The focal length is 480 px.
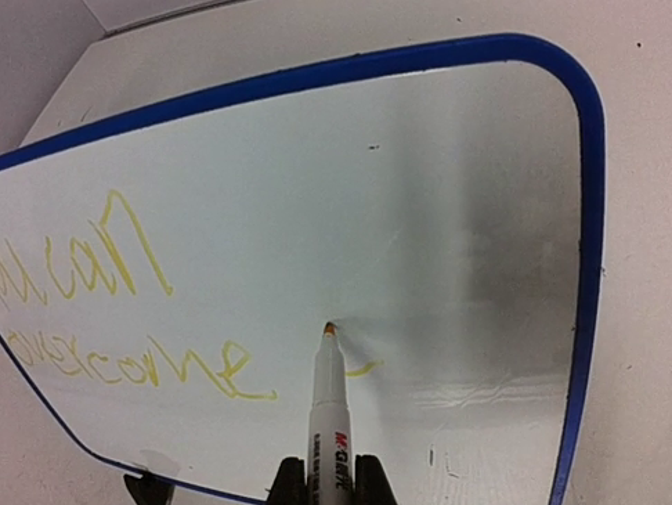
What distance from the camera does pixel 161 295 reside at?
164 mm

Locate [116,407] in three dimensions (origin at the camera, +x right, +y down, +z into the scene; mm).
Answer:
(-116, 83, 227)

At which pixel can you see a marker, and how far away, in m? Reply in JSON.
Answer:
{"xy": [327, 426], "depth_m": 0.106}

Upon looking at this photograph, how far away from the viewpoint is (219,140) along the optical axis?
0.12 m

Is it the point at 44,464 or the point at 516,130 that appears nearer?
the point at 516,130

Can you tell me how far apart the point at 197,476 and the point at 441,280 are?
199 mm

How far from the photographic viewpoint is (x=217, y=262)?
147 millimetres

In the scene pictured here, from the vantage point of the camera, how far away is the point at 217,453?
0.718 ft

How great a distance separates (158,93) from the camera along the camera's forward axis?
1.743 ft

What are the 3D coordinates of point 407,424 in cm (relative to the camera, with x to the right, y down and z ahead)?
(2.6, 6.3, 16.7)

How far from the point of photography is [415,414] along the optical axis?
0.16 metres

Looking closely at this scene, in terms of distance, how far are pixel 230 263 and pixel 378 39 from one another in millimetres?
366

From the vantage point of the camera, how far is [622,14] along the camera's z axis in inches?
13.66

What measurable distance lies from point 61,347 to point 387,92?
0.673 ft

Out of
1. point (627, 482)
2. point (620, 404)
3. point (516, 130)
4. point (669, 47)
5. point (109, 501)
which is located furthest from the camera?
point (669, 47)

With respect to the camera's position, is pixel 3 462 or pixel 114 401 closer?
pixel 114 401

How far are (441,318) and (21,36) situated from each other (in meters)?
0.81

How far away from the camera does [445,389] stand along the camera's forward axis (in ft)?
0.50
